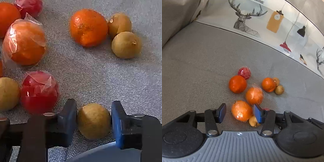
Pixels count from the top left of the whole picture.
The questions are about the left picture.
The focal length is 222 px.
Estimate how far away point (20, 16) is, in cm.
21.4
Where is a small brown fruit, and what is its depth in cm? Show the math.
Location: (94, 120)
Edges: (94, 102), (94, 139)
Span in the image = 139 - 102 = 37 px
Physical span ≈ 2.4 cm
Depth = focal length × physical span / span in the image = 222 × 2.4 / 37 = 14.4 cm
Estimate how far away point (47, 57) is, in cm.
20.7
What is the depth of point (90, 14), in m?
0.21
